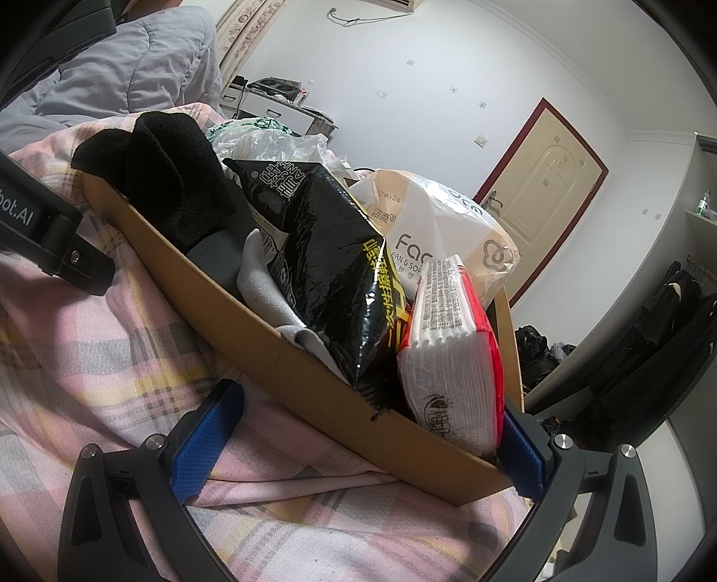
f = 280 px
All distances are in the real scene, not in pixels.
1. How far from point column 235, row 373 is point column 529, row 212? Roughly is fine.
270 cm.
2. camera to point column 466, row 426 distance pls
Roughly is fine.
8 cm.
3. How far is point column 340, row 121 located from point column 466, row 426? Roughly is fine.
256 cm.
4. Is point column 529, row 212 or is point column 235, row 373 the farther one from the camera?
Point column 529, row 212.
